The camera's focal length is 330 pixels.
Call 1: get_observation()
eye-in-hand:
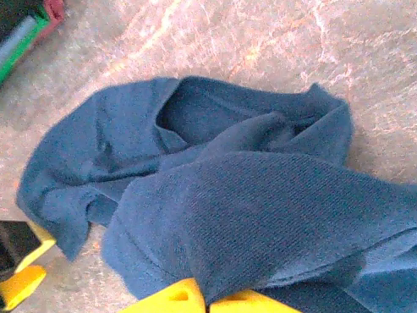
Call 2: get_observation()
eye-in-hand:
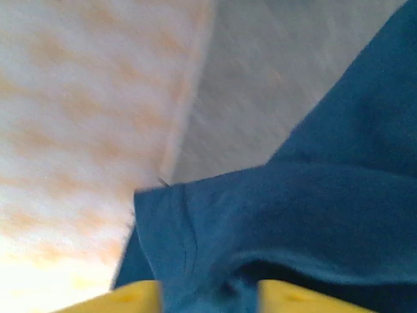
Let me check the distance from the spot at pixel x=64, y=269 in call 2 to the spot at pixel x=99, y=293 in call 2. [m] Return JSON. {"value_m": 0.106}
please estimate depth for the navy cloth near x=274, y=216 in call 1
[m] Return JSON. {"value_m": 0.101}
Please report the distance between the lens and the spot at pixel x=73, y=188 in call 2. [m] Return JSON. {"value_m": 0.581}
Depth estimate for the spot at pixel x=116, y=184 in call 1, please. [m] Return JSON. {"value_m": 0.334}
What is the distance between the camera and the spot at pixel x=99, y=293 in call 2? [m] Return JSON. {"value_m": 0.680}
